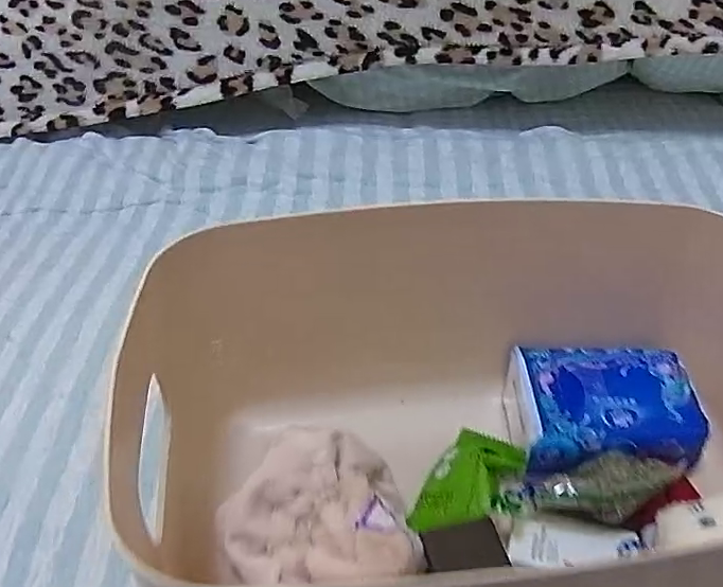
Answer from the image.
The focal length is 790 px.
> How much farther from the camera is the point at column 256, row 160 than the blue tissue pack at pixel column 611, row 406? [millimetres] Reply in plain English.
Roughly 244 mm.
